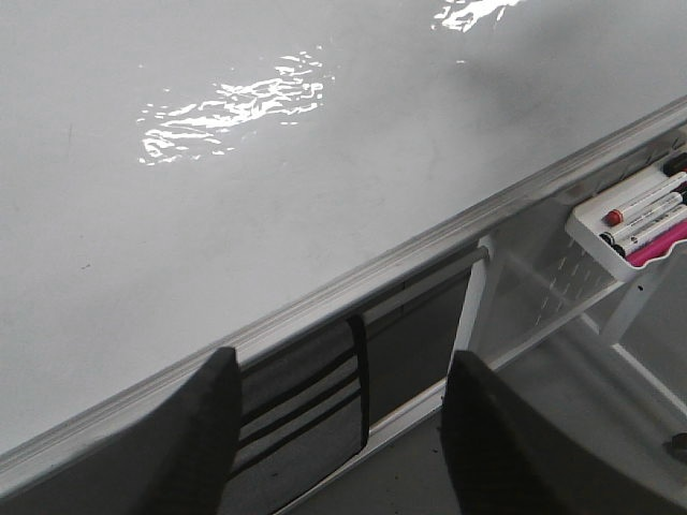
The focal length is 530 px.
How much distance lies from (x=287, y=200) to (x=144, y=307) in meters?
0.09

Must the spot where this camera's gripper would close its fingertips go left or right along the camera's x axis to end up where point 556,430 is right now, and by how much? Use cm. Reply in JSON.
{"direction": "right", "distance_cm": 3.3}

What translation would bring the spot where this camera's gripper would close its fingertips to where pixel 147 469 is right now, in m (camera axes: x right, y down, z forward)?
(-0.025, -0.003, -0.047)

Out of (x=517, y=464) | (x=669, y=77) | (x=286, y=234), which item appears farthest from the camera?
(x=669, y=77)

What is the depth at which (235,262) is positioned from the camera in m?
0.29

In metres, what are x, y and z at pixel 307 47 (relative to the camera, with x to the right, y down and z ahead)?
(-0.020, -0.102, 0.289)

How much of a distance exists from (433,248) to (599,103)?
16.6 cm

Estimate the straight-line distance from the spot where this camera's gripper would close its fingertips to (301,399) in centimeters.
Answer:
34.5

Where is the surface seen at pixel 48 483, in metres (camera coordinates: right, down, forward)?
(-0.149, 0.124, 0.268)

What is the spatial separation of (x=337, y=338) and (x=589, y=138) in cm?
23.9

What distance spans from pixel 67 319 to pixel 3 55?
0.404ft

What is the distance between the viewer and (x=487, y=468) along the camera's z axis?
8.7 centimetres

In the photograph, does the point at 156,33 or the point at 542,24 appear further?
the point at 542,24

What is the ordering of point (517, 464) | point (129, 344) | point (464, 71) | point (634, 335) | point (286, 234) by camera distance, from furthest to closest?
point (634, 335)
point (464, 71)
point (286, 234)
point (129, 344)
point (517, 464)

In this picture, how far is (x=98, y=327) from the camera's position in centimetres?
26.5

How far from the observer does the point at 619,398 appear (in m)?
1.11

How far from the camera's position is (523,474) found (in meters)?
0.07

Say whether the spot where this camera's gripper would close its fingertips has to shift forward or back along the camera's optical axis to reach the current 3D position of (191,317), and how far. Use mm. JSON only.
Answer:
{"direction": "forward", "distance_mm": 167}

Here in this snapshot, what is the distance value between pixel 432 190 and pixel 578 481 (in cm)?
27.3

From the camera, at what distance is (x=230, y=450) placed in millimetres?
104

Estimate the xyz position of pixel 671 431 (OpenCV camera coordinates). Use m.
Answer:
(0.651, 0.389, 1.062)

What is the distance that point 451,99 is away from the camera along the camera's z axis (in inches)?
12.98

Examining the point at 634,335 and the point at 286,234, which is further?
the point at 634,335

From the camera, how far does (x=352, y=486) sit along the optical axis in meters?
1.01

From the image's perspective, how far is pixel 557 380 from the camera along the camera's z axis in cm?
114.0

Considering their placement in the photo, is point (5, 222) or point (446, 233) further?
point (446, 233)

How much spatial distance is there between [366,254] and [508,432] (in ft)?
0.80
